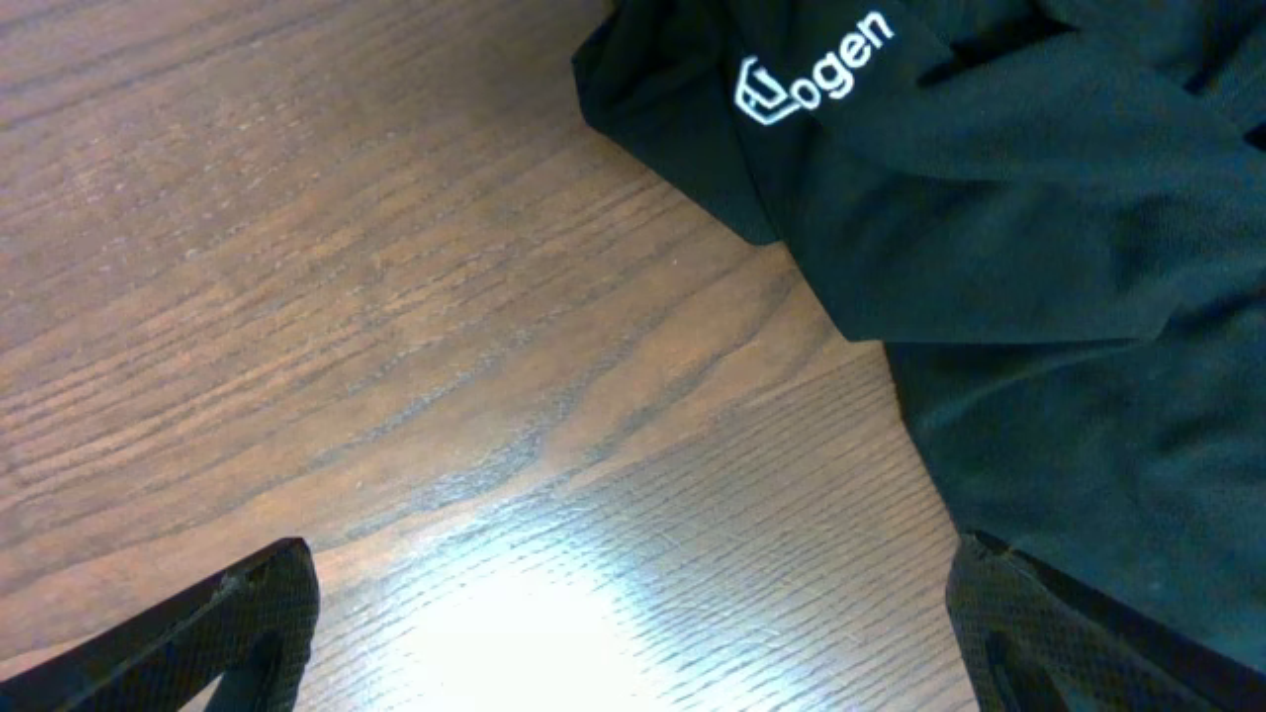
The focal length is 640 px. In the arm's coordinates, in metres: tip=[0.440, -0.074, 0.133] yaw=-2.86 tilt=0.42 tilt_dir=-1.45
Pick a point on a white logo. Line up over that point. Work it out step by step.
White logo: at (766, 101)
Where the gripper would land: (601, 443)
Offset right in the picture ≈ 0.049 m
Offset up in the picture ≈ 0.113 m
Picture right, in the arm's axes = (cos(yaw), sin(yaw)) = (cos(-2.86), sin(-2.86)) = (-0.961, -0.278)
Picture up, in the arm's axes = (-sin(yaw), cos(yaw)) = (0.278, -0.961)
Move = offset right × picture right + offset up × picture up = 0.049 × (-0.961, -0.278) + 0.113 × (0.278, -0.961) = (-0.016, -0.122) m
Target = tip + move = (0.440, -0.074) + (-0.016, -0.122) = (0.424, -0.196) m
Length of the move = √((-0.016)² + (-0.122)²) = 0.123 m
Lined up already (within 0.02 m)? 0.123 ≥ 0.02, so no
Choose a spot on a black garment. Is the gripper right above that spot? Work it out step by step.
Black garment: at (1009, 200)
Where the gripper would land: (601, 443)
Offset right in the picture ≈ 0.130 m
Offset up in the picture ≈ 0.084 m
Picture right, in the arm's axes = (cos(yaw), sin(yaw)) = (cos(-2.86), sin(-2.86)) = (-0.961, -0.278)
Picture up, in the arm's axes = (-sin(yaw), cos(yaw)) = (0.278, -0.961)
Move = offset right × picture right + offset up × picture up = 0.130 × (-0.961, -0.278) + 0.084 × (0.278, -0.961) = (-0.102, -0.117) m
Target = tip + move = (0.440, -0.074) + (-0.102, -0.117) = (0.338, -0.191) m
Length of the move = √((-0.102)² + (-0.117)²) = 0.155 m
Lined up (within 0.02 m)? 0.155 ≥ 0.02, so no
